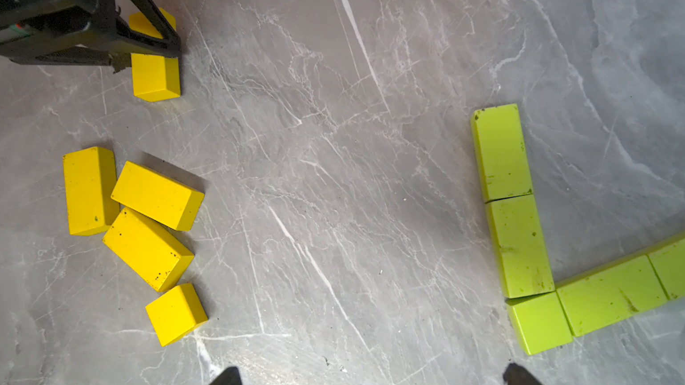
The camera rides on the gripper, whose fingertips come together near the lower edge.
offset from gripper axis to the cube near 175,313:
0.145 m left, then 0.068 m down.
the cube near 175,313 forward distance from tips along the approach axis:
0.098 m.
